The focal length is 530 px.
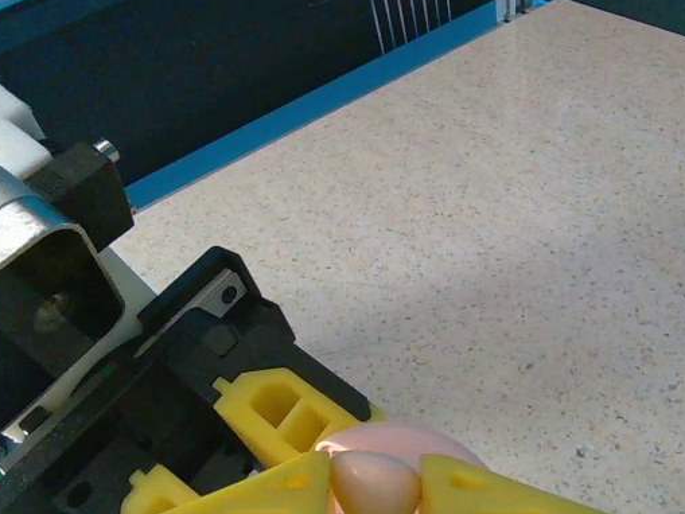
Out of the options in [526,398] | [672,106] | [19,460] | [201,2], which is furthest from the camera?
[201,2]

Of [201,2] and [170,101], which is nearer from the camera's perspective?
[201,2]

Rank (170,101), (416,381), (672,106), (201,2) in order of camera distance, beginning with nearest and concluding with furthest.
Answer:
(416,381), (672,106), (201,2), (170,101)

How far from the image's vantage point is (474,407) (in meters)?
0.332

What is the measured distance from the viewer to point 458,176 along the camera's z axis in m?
0.494

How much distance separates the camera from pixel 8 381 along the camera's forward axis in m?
0.103

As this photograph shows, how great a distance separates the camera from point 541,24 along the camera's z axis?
65.6cm

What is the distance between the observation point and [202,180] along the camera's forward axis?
59.7 cm

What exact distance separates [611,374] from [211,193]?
1.396 ft

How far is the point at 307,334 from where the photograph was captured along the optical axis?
409mm

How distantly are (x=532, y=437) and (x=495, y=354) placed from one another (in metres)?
0.064

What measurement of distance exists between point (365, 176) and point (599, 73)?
0.908ft

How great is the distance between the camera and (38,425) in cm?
13.5

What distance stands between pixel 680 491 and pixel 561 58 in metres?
0.482

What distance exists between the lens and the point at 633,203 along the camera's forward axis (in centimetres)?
41.7

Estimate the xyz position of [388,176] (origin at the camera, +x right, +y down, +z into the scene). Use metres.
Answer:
(0.045, -0.078, 0.519)

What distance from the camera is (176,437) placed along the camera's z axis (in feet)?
0.489

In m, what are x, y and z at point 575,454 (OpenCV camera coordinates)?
(0.137, 0.116, 0.296)

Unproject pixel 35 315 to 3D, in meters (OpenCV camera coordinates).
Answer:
(-0.057, 0.011, 0.100)

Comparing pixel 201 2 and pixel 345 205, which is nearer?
pixel 345 205

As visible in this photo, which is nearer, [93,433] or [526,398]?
[93,433]

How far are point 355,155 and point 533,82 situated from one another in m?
0.211

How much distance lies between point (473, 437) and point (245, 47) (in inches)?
20.13
